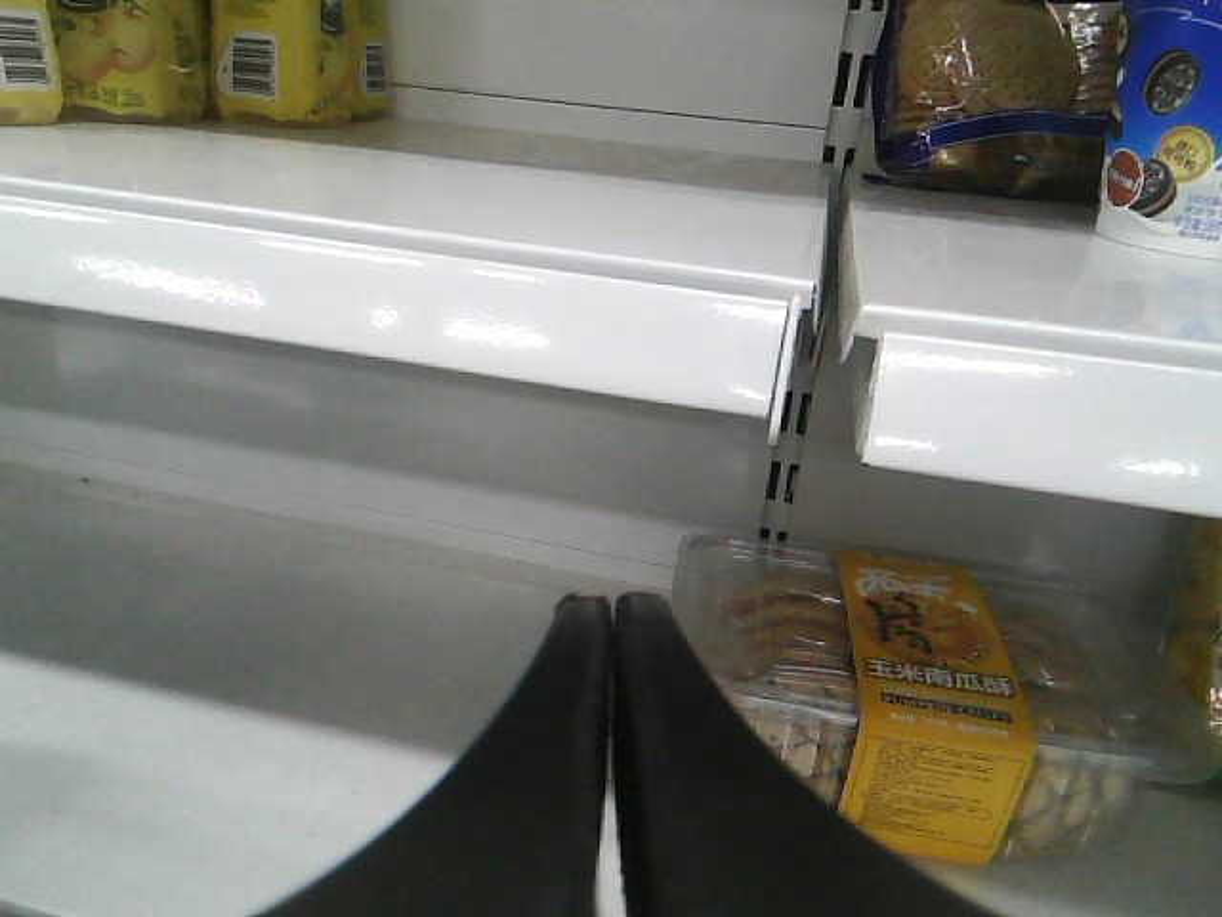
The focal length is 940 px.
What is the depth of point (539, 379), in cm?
23.7
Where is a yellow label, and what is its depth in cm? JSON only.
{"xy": [944, 753], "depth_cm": 40.7}
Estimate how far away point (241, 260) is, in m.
0.25
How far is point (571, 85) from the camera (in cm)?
56.4
